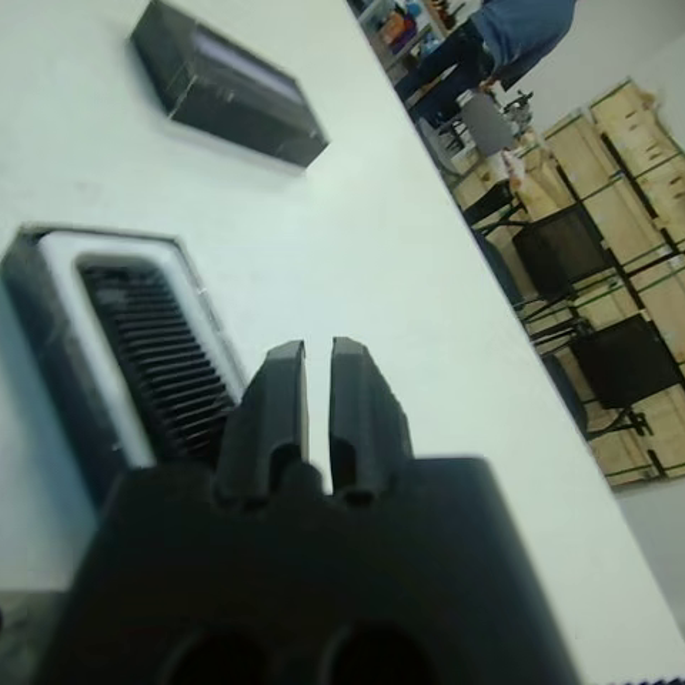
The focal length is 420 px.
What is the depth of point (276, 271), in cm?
21.8
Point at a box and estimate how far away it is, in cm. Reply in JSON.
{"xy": [46, 306], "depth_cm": 10.6}
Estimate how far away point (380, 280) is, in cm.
30.9
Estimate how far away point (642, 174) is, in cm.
251.7
